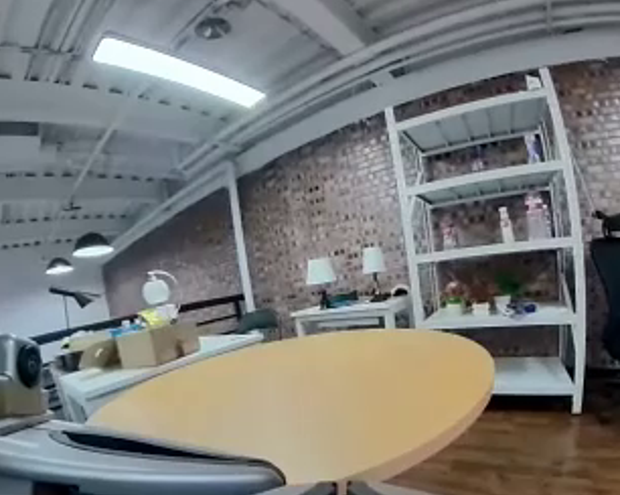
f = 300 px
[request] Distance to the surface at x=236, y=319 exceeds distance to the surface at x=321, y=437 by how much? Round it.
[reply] My estimate is 3.4 metres.
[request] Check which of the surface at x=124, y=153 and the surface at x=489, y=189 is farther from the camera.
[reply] The surface at x=124, y=153, I'd say.
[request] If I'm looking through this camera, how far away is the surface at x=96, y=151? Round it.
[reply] It's about 2.8 metres away.
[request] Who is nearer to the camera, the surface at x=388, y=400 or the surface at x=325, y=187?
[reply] Should be the surface at x=388, y=400.
